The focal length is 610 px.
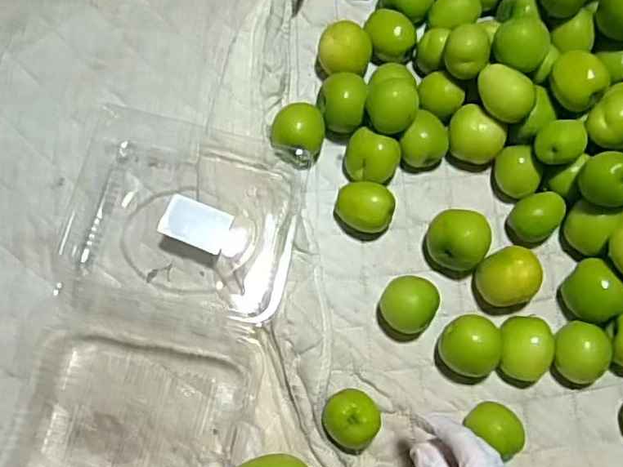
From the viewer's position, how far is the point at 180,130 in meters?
0.618

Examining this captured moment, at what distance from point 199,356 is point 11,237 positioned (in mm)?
216

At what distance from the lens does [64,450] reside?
52.2cm

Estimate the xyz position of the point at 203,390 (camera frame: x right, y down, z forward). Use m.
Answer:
(-0.097, 0.143, 0.549)

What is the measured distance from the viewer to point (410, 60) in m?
0.642

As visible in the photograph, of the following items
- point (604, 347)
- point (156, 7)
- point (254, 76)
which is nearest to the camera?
point (604, 347)

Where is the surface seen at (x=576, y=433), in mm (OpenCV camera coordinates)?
(243, 184, 541)

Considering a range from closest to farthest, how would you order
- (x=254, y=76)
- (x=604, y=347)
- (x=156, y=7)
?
(x=604, y=347) < (x=254, y=76) < (x=156, y=7)

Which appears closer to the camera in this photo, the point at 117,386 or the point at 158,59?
the point at 117,386

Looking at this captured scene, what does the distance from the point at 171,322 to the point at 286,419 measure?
0.455ft

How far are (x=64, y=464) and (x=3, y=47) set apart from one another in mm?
423

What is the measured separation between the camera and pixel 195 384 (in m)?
0.550

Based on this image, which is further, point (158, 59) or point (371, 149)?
point (158, 59)

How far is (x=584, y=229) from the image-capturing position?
21.96 inches

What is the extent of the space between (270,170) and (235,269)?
0.327 feet

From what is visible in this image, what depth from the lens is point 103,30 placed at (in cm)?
65.7

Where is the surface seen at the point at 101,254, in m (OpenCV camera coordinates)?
(-0.197, 0.020, 0.577)

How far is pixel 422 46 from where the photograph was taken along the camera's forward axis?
622mm

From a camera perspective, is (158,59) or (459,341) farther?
(158,59)

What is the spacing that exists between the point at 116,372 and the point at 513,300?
1.190ft

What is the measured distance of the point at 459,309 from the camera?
57.1 centimetres

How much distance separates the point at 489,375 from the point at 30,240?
45.4 cm

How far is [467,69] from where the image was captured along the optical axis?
571 millimetres
